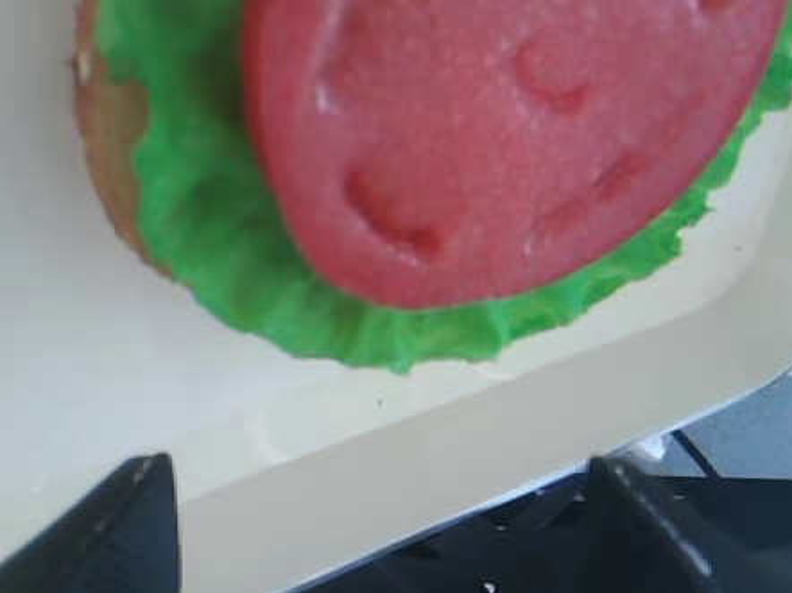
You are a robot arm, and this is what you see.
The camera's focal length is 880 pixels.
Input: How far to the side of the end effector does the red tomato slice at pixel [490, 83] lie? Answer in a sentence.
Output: I'd say 1.3 centimetres right.
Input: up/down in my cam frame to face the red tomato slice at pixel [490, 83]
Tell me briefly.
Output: Up from the camera's view.
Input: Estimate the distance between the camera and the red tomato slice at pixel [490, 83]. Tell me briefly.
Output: Depth: 10.6 centimetres.
